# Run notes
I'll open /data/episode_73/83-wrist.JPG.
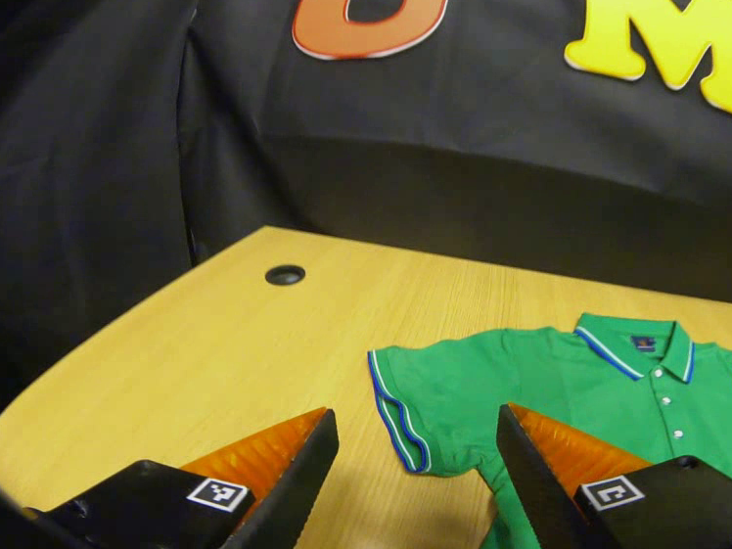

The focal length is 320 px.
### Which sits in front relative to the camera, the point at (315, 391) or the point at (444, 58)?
It looks like the point at (315, 391) is nearer.

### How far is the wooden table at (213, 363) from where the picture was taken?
Maybe 26.6 cm.

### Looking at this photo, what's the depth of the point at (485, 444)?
The depth is 18.7 cm.

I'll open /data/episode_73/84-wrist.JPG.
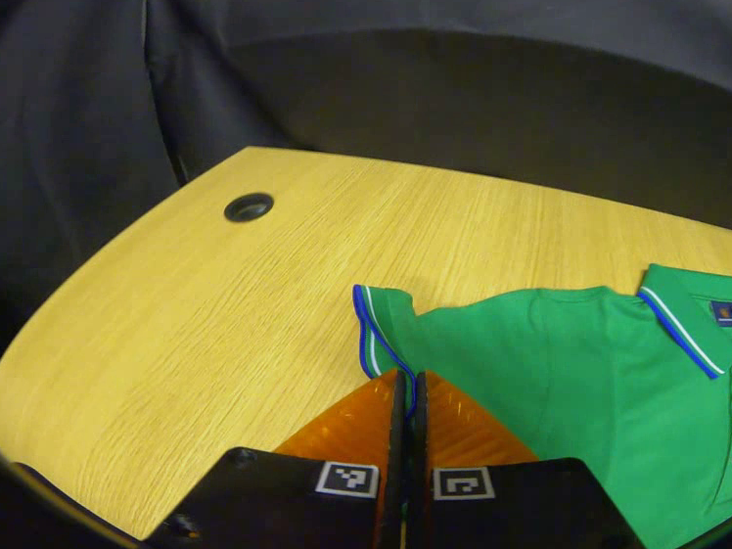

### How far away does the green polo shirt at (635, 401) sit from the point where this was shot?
Close to 13.1 cm.

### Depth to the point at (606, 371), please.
Its depth is about 15.5 cm.

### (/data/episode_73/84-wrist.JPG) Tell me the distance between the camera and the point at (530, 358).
Roughly 17.6 cm from the viewpoint.

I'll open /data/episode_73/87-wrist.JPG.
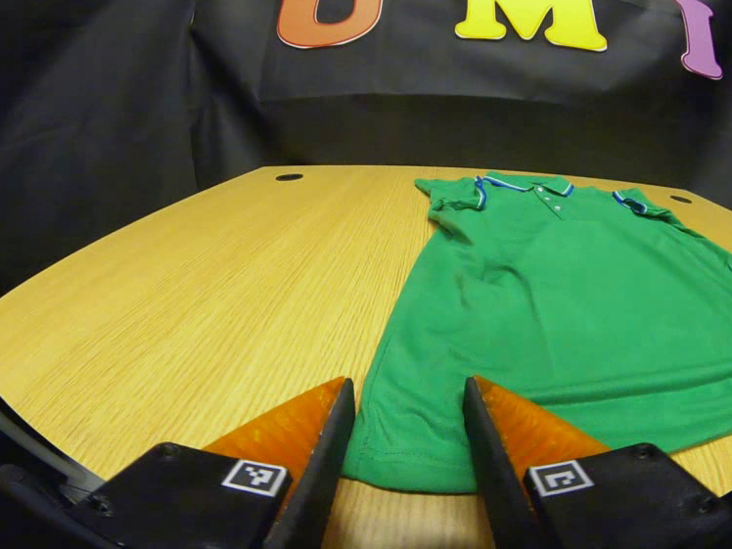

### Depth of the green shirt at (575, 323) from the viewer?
17.8 cm, roughly.

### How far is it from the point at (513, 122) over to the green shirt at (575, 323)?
My estimate is 60.1 cm.

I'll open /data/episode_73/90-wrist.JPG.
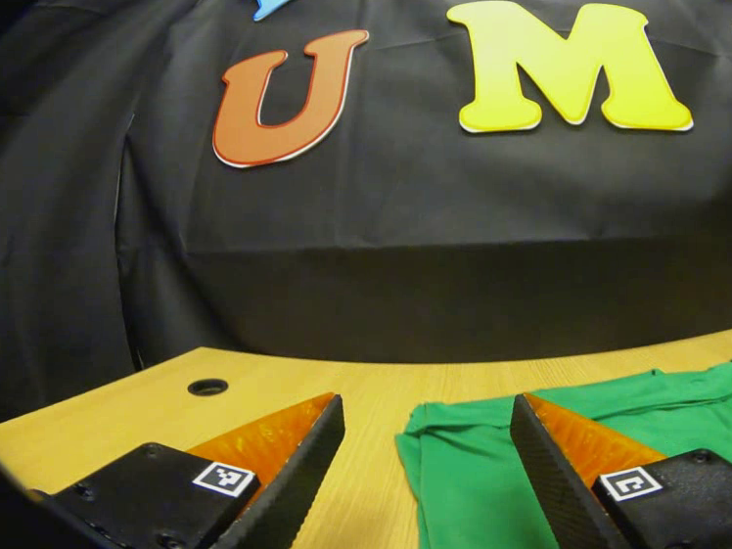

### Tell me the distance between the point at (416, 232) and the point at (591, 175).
26.3 cm or so.

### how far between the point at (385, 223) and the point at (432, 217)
Estimated: 6.3 cm.

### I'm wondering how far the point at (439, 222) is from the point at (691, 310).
Roughly 45.5 cm.

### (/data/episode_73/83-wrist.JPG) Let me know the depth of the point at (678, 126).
It's 22.0 cm away.

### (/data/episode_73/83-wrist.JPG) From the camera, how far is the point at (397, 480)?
The point at (397, 480) sits about 17.1 cm away.

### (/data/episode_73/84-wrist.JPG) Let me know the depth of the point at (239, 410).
It's roughly 19.0 cm from the lens.

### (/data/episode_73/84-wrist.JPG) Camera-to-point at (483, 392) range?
Somewhere near 16.6 cm.

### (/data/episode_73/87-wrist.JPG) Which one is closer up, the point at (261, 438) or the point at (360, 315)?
It looks like the point at (261, 438) is nearer.

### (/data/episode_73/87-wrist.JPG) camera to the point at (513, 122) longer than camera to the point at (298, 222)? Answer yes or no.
Yes.

